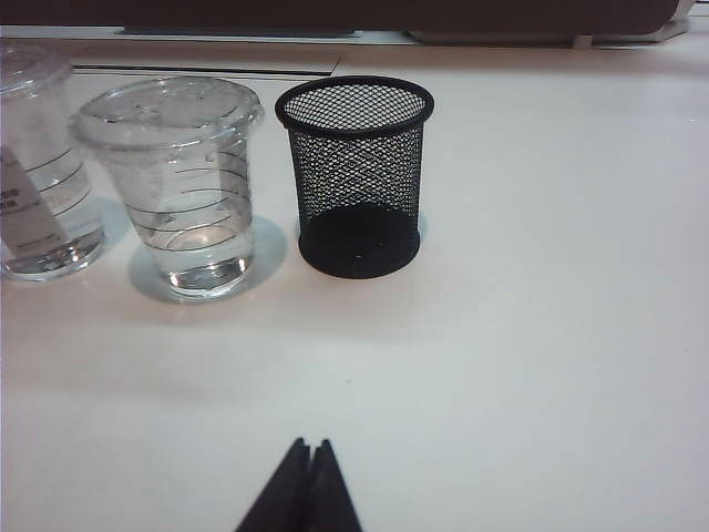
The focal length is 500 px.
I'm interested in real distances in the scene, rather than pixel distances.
[INFO] distance from pixel (629,181) to pixel (84,303): 406 mm
[INFO] pixel (252,415) depth from viewpoint: 240 mm
[INFO] nearer of pixel (301,28) and pixel (665,136): Pixel (665,136)
[INFO] pixel (84,303) camera range: 304 mm
